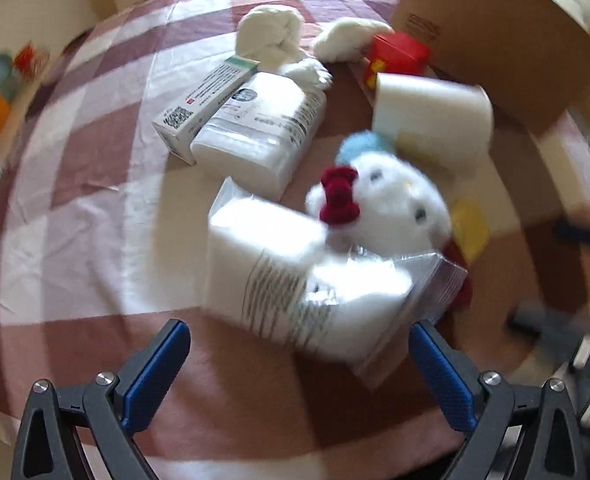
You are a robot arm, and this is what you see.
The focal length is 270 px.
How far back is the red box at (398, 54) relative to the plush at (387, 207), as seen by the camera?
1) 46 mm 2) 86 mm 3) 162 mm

1

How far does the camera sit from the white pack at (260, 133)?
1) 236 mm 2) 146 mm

2

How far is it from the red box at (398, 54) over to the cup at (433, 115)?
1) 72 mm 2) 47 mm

1

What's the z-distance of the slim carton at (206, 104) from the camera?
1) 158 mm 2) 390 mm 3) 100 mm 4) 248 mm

1

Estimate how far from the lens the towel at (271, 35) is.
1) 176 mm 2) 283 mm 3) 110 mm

1

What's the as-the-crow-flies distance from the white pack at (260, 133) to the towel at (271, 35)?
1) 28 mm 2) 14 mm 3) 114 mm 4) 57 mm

3

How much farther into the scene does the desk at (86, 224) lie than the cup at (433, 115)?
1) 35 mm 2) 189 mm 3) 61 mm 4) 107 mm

1

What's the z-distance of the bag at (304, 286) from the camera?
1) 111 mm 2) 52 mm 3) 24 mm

1

